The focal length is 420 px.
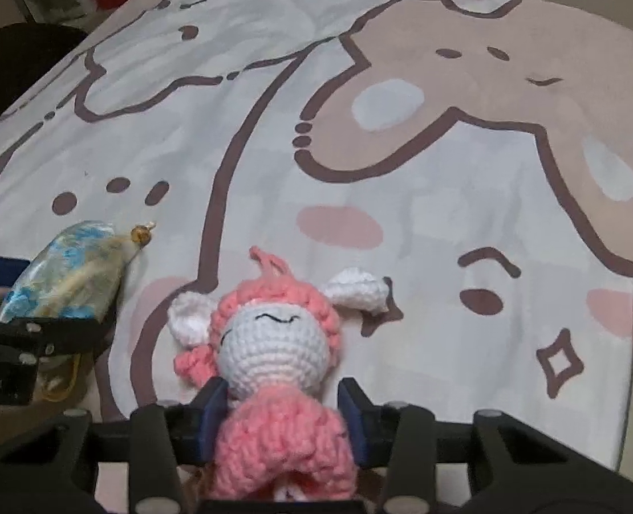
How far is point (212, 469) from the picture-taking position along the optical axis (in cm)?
10.1

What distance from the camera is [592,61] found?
0.307 m

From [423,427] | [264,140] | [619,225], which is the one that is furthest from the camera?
[264,140]

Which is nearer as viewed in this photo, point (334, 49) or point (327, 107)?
point (327, 107)

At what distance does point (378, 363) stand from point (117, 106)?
319 millimetres

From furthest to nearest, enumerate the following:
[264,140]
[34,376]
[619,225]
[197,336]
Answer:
1. [264,140]
2. [619,225]
3. [197,336]
4. [34,376]

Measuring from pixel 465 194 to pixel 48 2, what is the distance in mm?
1863

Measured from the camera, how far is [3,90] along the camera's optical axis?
80.9 cm

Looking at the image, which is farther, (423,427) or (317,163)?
(317,163)

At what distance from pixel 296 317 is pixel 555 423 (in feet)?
0.438

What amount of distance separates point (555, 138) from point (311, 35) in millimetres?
243

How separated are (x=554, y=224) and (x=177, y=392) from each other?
23.0 cm

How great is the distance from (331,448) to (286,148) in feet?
0.711

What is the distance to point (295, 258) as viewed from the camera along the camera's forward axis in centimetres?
23.2

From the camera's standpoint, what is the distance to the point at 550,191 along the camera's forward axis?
23.9 cm

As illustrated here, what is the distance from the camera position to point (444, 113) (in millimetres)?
286

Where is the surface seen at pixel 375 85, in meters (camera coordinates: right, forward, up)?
(0.047, 0.310, 0.133)

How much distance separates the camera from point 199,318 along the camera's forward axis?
19.5 centimetres

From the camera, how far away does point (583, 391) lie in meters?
0.171

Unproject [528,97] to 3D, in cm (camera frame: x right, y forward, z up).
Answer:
(16.8, 29.0, 12.7)

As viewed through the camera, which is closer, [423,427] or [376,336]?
[423,427]

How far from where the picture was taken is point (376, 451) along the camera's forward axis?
94 mm

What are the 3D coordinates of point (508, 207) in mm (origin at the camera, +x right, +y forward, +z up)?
(116, 238, 31)
